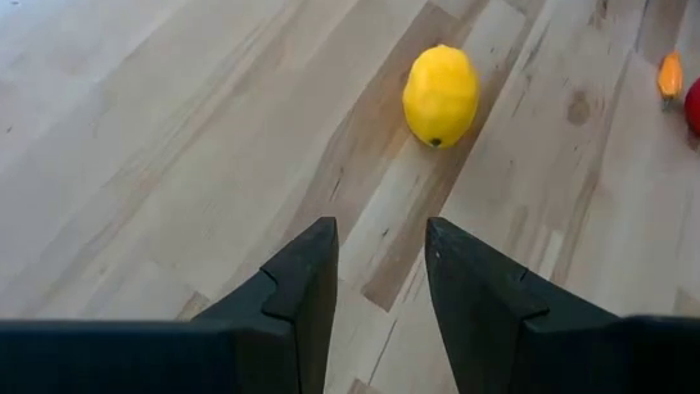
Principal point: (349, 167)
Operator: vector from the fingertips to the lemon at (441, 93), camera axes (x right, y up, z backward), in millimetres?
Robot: 46, 64, -143
